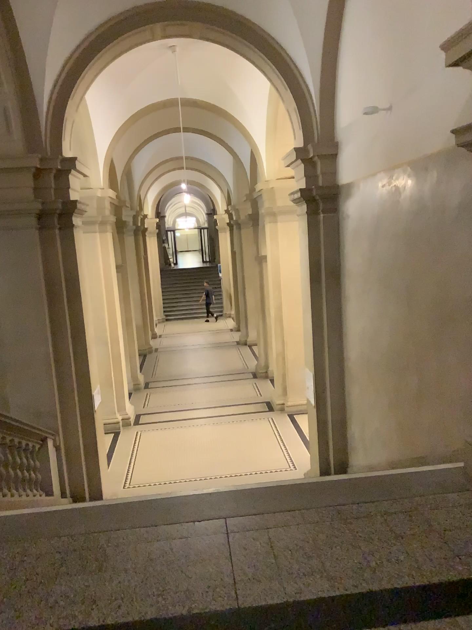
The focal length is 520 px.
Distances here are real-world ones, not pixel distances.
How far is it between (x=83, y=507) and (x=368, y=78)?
4.02 metres

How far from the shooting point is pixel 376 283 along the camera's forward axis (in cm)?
498

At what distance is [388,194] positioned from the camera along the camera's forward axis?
4629 mm

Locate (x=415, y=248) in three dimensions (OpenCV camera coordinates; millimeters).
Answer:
(1433, -518, 4207)

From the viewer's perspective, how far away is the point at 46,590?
229 cm

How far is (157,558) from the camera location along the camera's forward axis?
246 centimetres

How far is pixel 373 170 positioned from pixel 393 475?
2.79 meters

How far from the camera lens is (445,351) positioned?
3.98m

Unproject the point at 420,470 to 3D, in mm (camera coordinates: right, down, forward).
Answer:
(1109, 948, 3168)

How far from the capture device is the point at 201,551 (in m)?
2.50

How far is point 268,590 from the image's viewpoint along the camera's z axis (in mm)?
2197

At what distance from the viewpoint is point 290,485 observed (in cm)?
305

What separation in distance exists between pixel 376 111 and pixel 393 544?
138 inches

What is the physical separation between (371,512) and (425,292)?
1972 millimetres

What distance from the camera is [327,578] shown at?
2246 mm

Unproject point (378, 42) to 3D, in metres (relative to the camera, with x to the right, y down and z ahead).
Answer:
(1.18, -2.25, 4.35)

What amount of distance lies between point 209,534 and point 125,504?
0.60m
